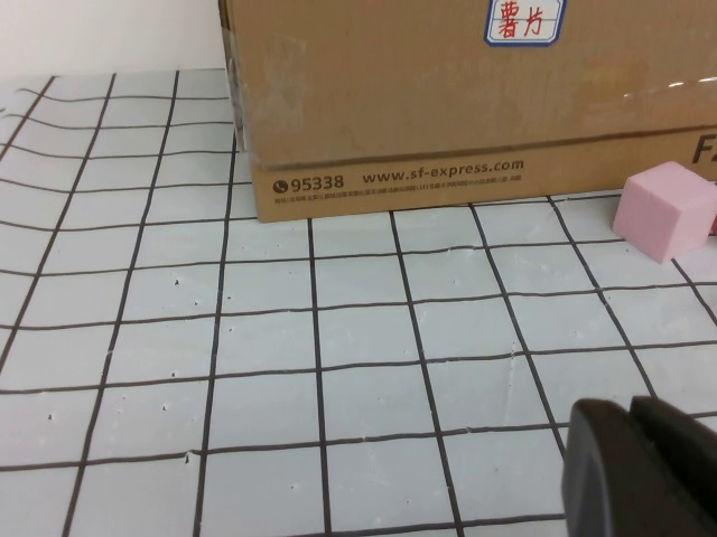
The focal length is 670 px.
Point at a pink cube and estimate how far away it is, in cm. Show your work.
Location: (668, 204)
Opposite edges: (624, 188), (707, 235)
Size in pixels = √((707 - 624)² + (235 - 188)²) = 95 px
True size ≈ 5.1 cm
Distance from the camera = focal length · true size / size in pixels = 670 · 5.1 / 95 = 36.0 cm
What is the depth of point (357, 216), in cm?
40.3
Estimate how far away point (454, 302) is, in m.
0.345
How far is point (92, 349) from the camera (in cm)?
32.4
